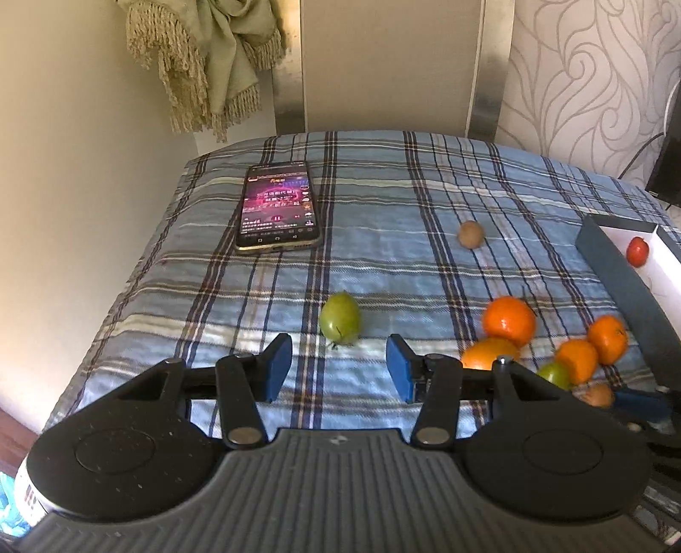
Q: Range to point column 290, row 436? Answer in mm.
A: 60mm
Q: Can you tell how far point column 309, row 306 is from the camera? Answer in mm.
A: 225mm
Q: Point column 309, row 306 and point column 596, row 255: distance? Answer in mm.
A: 285mm
Q: Point column 286, row 196 closer than 670mm to the lens? (Y/N)
A: Y
Q: Distance from camera to point column 183, row 238: does it exceed 600mm? (Y/N)
A: N
Q: Camera distance of point column 416, row 384? Answer in mm.
A: 101mm
